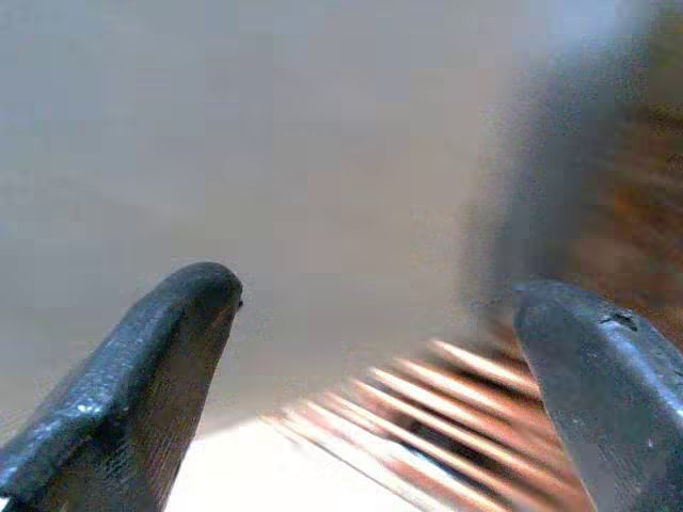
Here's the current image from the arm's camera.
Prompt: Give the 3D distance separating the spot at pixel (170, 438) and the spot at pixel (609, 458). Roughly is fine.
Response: Roughly 3 inches.

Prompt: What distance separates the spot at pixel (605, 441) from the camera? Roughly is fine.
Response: Roughly 3 inches.

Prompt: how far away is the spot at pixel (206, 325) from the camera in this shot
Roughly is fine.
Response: Roughly 3 inches.

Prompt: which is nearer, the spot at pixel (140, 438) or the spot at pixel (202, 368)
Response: The spot at pixel (140, 438).

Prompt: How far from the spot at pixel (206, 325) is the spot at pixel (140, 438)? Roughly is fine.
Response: Roughly 1 inch.

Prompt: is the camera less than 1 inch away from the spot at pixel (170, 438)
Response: Nope.

